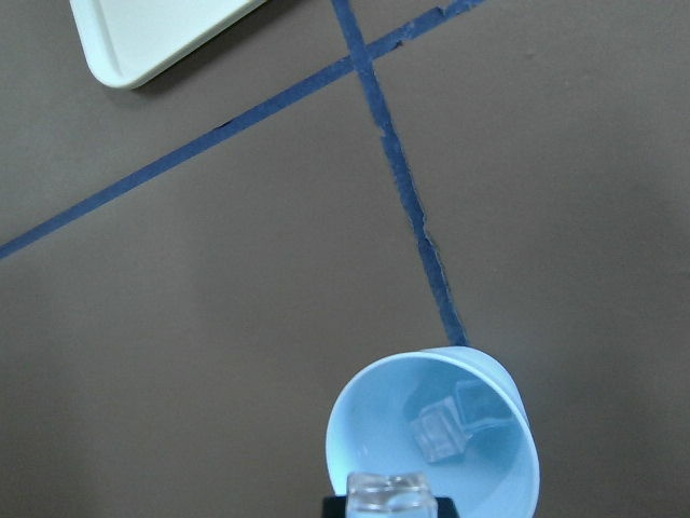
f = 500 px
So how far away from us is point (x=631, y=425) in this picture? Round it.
It's roughly 23 centimetres from the lens.

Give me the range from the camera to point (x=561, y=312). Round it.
Point (x=561, y=312) sits about 24 centimetres away.

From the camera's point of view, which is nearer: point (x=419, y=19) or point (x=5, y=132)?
point (x=419, y=19)

